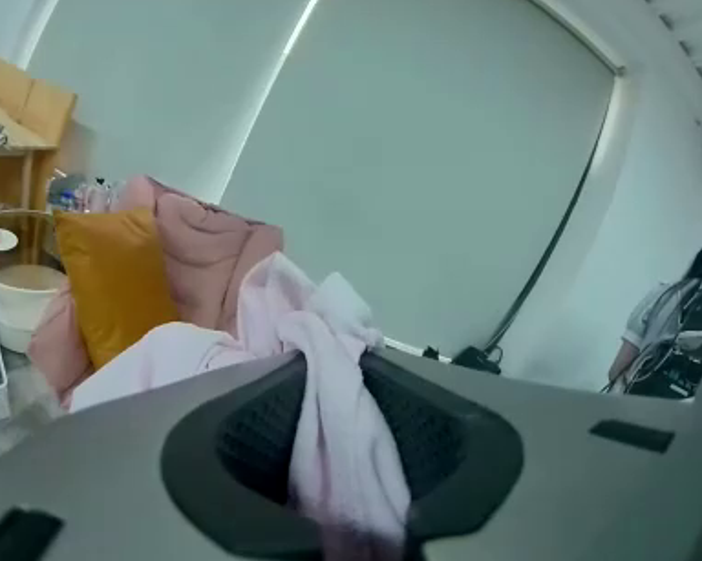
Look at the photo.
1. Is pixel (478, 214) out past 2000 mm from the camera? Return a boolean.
False
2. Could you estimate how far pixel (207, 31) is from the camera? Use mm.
857
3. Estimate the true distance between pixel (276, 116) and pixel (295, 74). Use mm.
214
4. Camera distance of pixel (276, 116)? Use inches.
41
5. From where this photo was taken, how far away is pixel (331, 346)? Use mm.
113
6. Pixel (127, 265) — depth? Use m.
0.57
